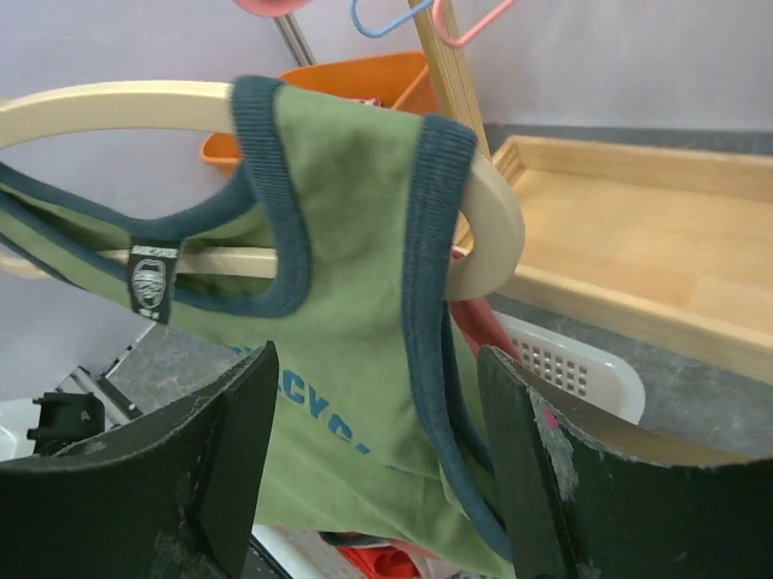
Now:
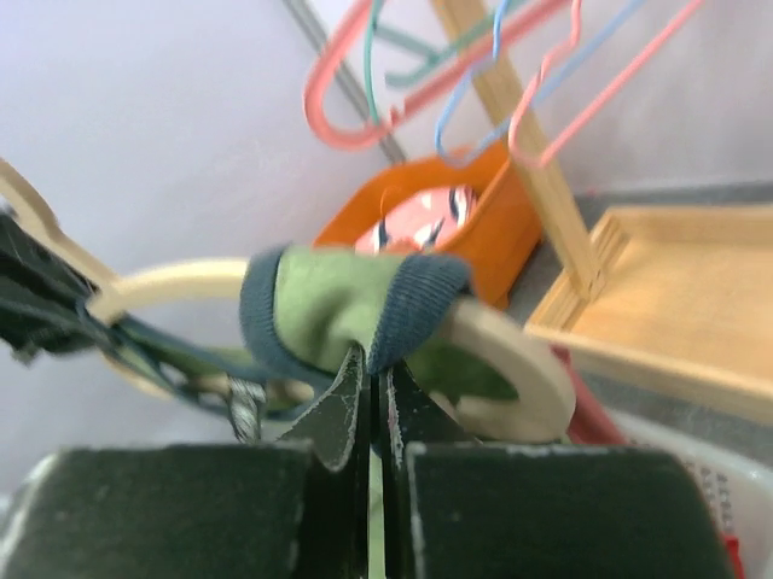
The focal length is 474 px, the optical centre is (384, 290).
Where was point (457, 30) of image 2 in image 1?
out of view
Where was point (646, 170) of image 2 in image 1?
[548, 104]
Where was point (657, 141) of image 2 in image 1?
[561, 76]
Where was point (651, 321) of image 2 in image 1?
[537, 243]
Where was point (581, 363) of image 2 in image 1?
hidden
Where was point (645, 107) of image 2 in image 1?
[556, 38]
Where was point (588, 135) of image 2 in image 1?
[500, 61]
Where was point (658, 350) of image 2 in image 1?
[540, 269]
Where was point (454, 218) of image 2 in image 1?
hidden
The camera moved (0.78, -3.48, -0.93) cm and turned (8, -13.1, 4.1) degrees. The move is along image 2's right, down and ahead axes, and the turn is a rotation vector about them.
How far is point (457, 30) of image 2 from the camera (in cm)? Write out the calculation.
Same point in image 1: out of view, so can't triangulate
Depth by eye ≈ 43.6 cm
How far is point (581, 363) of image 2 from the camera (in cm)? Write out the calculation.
Same point in image 1: hidden, so can't triangulate
Depth by eye ≈ 55.5 cm
